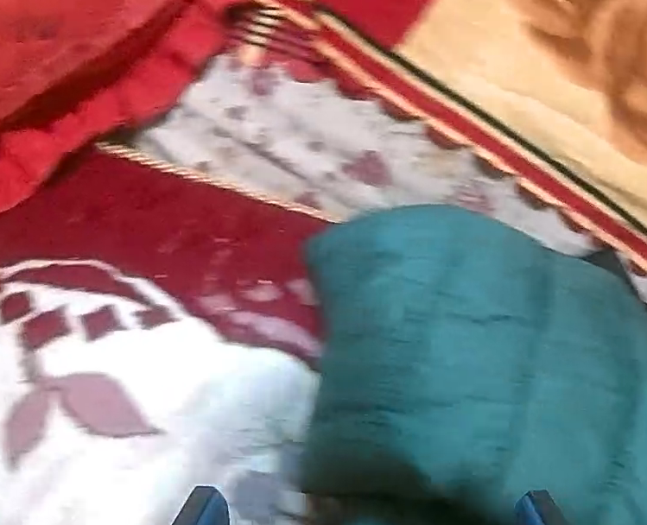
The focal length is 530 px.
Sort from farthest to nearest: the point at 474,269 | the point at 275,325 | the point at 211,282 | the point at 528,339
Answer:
the point at 211,282 > the point at 275,325 > the point at 474,269 > the point at 528,339

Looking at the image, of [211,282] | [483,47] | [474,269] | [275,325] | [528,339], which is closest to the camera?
[528,339]

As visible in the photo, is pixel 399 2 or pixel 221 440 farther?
pixel 399 2

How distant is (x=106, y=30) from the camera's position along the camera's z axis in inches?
11.63

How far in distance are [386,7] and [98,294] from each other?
0.835ft

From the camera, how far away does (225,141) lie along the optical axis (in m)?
0.364

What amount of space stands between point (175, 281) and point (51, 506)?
5.89 inches

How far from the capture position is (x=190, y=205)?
0.345 meters

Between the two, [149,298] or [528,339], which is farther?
[149,298]

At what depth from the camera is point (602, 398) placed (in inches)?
7.46

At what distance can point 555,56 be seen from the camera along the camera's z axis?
33.6cm

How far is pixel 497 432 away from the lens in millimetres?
174

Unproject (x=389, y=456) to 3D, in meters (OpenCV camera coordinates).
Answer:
(0.022, 0.066, 0.173)

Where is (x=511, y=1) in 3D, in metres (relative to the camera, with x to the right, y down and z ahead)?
(0.125, -0.192, 0.331)

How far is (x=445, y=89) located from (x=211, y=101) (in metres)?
0.157

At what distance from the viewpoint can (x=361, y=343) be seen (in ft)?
0.680

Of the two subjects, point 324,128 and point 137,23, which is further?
point 324,128

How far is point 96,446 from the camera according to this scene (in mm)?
206

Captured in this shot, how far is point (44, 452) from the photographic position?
0.201 m

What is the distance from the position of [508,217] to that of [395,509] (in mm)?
247

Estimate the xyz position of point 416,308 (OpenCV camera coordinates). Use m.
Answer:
(0.037, 0.018, 0.212)

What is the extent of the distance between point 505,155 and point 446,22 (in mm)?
102

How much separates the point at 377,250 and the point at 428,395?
0.255 feet
